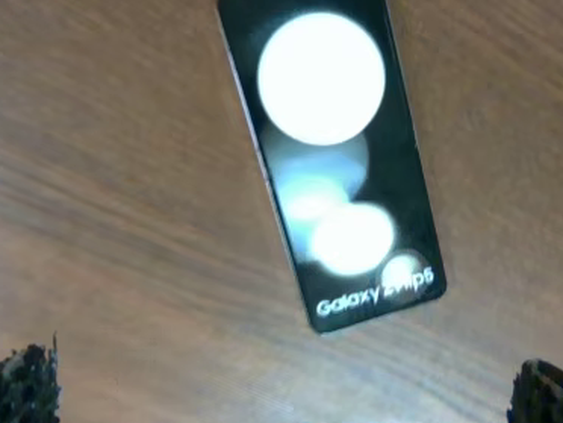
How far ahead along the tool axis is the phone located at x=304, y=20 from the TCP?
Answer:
17.1 centimetres
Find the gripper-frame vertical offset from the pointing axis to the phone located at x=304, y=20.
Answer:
up by 5.1 centimetres
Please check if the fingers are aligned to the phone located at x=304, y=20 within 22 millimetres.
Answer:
no
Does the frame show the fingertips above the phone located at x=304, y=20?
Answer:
no
